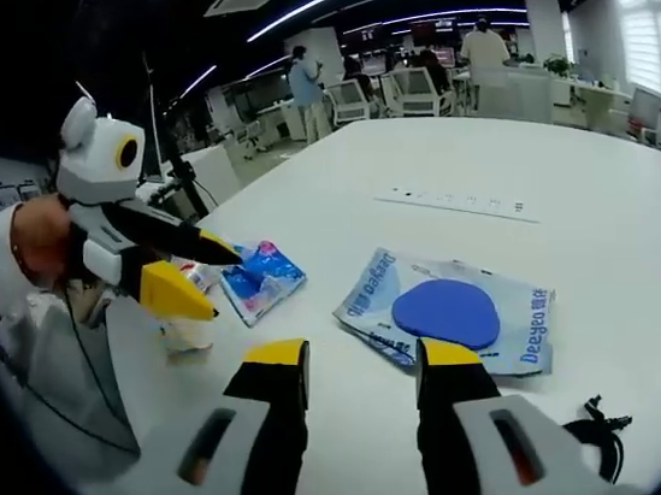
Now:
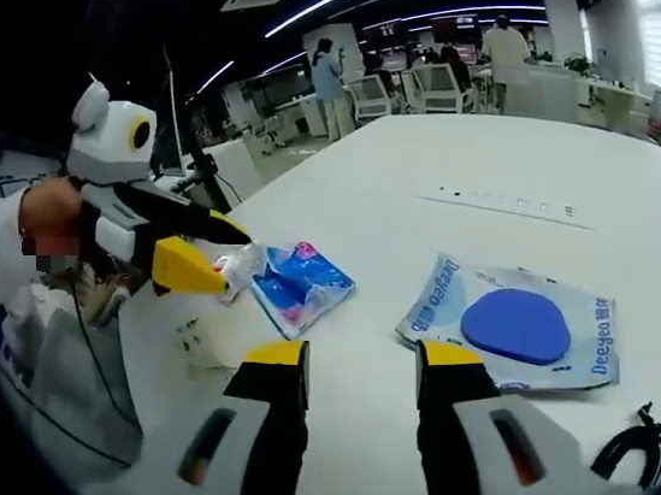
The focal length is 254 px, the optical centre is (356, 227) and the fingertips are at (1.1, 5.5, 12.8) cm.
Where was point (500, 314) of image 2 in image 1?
[431, 303]
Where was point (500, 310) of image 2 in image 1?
[431, 298]
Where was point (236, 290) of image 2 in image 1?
[207, 284]
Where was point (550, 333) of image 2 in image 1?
[479, 320]
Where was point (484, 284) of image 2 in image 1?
[418, 275]
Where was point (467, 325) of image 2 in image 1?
[398, 312]
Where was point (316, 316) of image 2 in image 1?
[271, 304]
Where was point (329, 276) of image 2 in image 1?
[285, 270]
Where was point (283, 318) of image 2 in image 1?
[244, 307]
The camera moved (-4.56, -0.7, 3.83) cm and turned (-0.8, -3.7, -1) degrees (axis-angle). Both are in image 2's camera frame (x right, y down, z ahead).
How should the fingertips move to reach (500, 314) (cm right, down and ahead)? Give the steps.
In image 1: (431, 303)
Lens distortion: too large to triangulate
Estimated depth ~ 19.9 cm
Right of the camera ~ 13.5 cm
Down from the camera ~ 8.2 cm
Offset = (right, down, depth) - fingertips = (13.5, 8.2, 19.9) - (1.1, 5.5, 12.8) = (12.4, 2.7, 7.1) cm
Would the fingertips close on that exact spot? no
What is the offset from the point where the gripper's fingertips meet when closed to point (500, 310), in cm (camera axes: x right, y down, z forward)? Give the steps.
In image 1: (431, 298)
Lens distortion: too large to triangulate
Estimated depth ~ 20.3 cm
Right of the camera ~ 13.6 cm
Down from the camera ~ 7.8 cm
Offset = (right, down, depth) - fingertips = (13.6, 7.8, 20.3) - (1.1, 5.5, 12.8) = (12.5, 2.3, 7.5) cm
Would the fingertips close on that exact spot? no
